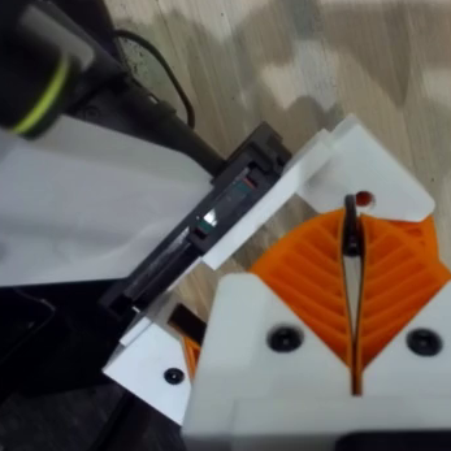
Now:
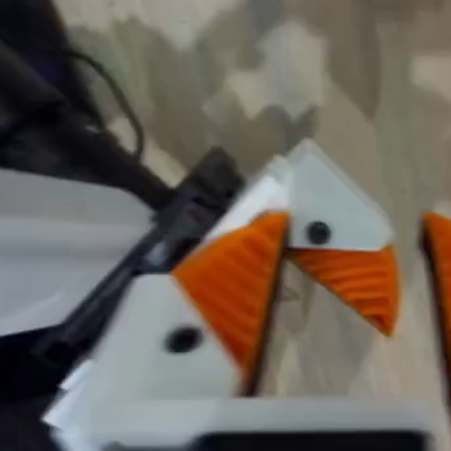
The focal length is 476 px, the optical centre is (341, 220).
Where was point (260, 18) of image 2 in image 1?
[296, 11]
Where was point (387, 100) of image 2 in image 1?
[416, 91]
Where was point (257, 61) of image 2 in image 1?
[292, 52]
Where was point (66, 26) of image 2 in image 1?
[113, 17]
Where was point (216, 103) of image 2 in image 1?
[251, 92]
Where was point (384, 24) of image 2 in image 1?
[414, 16]
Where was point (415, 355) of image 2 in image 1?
hidden
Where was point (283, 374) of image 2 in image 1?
hidden
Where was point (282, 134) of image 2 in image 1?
[314, 123]
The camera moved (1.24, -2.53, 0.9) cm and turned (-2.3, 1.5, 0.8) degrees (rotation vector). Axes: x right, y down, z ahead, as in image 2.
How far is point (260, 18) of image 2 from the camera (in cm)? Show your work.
Match in image 1: (296, 11)
Lens distortion: small
Corrected for the turn = (296, 11) rotated by (2.3, -1.5, -0.8) degrees = (279, -12)
Disparity in y = -12 − 18 = -30 px
Pixels from centre = -12 − 220 = -232 px
Depth = (focal length × move down − pixels from centre × move ahead) ÷ disparity = (476 × (-2.53) − (-232) × 0.9) ÷ (-30) = (-1204.28 − (-208.8)) ÷ (-30) = -995.48 ÷ (-30) = 33.2 cm
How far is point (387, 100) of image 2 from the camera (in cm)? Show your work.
Match in image 1: (416, 91)
Lens distortion: small
Corrected for the turn = (416, 91) rotated by (2.3, -1.5, -0.8) degrees = (402, 70)
Disparity in y = 70 − 100 = -30 px
Pixels from centre = 70 − 220 = -150 px
Depth = (focal length × move down − pixels from centre × move ahead) ÷ disparity = (476 × (-2.53) − (-150) × 0.9) ÷ (-30) = (-1204.28 − (-135)) ÷ (-30) = -1069.28 ÷ (-30) = 35.6 cm
